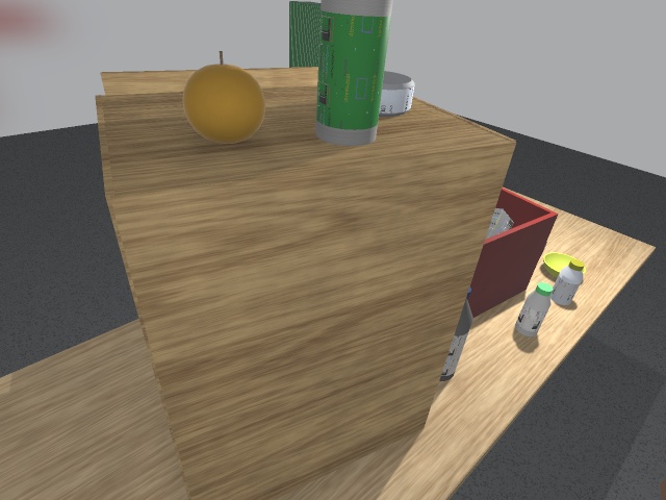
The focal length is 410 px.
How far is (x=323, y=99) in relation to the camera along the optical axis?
0.364 m

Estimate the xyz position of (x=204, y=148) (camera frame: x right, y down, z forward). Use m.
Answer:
(-0.110, -0.087, 0.348)

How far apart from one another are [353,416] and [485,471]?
1271 mm

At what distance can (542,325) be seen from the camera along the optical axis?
0.931m

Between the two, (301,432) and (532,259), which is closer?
(301,432)

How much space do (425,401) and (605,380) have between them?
5.815 ft

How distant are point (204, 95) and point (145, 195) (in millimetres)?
97

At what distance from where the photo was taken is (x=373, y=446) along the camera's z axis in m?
0.644

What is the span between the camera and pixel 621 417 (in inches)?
69.93

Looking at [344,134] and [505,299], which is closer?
[344,134]

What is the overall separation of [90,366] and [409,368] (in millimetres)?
594

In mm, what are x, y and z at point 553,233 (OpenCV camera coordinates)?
(694, -51, 1286)

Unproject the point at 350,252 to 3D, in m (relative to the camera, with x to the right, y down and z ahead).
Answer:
(0.017, 0.002, 0.393)

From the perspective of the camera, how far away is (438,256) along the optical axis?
1.508 feet

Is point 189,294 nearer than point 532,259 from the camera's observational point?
Yes

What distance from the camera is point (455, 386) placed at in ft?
2.538

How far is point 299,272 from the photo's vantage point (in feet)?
1.234

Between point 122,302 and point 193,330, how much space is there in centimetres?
207.7

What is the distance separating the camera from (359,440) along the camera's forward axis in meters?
0.611

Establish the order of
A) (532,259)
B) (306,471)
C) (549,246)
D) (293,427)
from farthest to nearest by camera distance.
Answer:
(549,246), (532,259), (306,471), (293,427)

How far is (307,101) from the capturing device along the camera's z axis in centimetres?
49.6

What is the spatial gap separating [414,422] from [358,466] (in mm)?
113

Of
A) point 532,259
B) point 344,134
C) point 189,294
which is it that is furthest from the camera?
point 532,259
